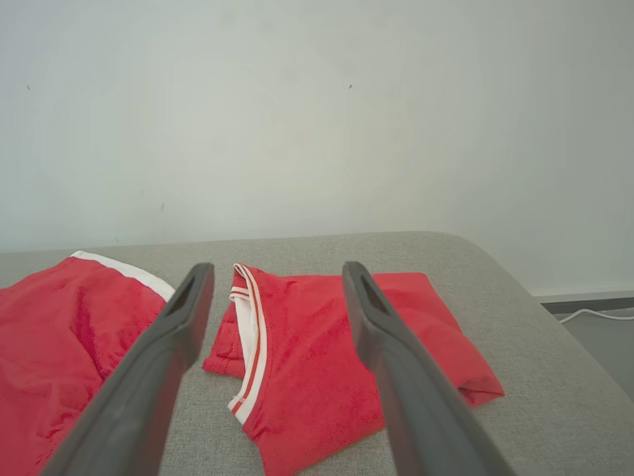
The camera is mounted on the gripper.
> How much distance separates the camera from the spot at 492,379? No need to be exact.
About 0.24m
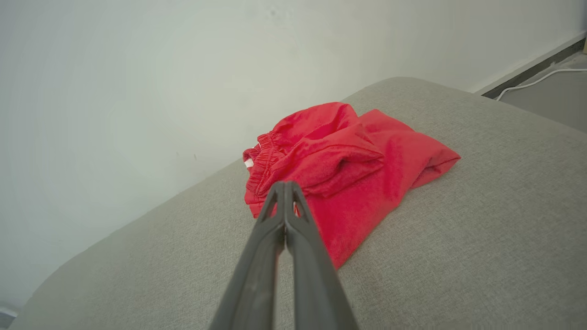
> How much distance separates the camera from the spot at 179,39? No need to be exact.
About 0.48m
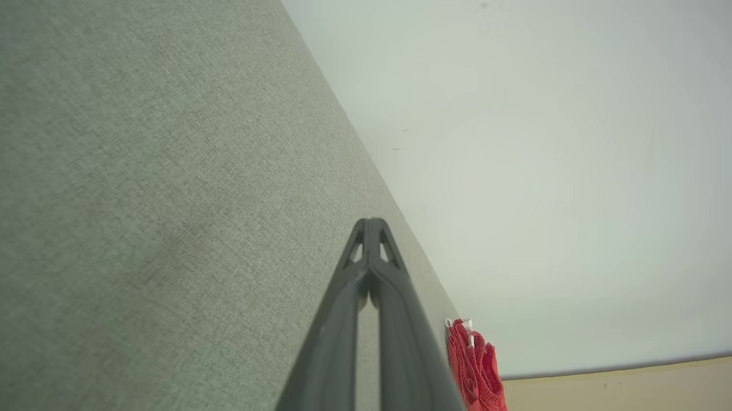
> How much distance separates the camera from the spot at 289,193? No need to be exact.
About 0.20m
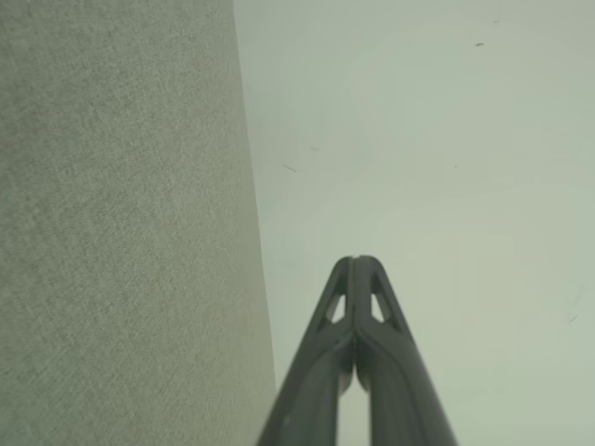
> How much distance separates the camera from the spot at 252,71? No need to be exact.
About 0.52m
